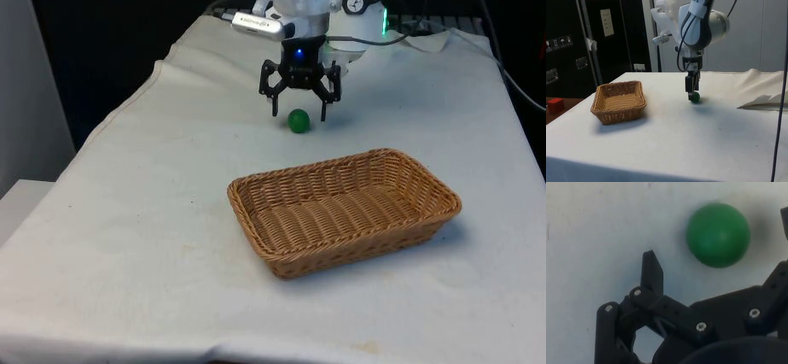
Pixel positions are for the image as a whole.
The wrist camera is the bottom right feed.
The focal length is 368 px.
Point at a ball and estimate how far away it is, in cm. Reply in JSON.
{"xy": [717, 235], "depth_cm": 23.8}
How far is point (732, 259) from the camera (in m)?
0.25
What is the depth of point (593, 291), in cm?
31.1
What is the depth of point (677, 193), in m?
0.26
